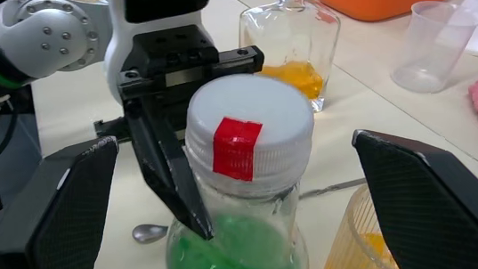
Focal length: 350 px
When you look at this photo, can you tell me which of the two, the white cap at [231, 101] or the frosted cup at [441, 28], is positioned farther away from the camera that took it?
frosted cup

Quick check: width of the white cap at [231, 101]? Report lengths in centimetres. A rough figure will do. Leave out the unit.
3

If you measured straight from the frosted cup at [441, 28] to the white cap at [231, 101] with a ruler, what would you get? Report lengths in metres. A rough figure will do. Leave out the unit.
0.40

